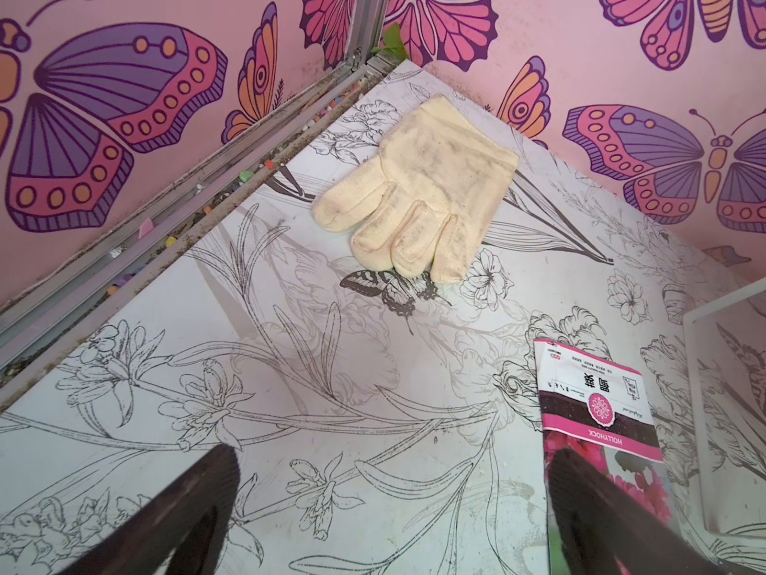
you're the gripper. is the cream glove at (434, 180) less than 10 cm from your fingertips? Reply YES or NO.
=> NO
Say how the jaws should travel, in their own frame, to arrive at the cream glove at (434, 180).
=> right 3.8 cm, up 2.9 cm, forward 26.2 cm
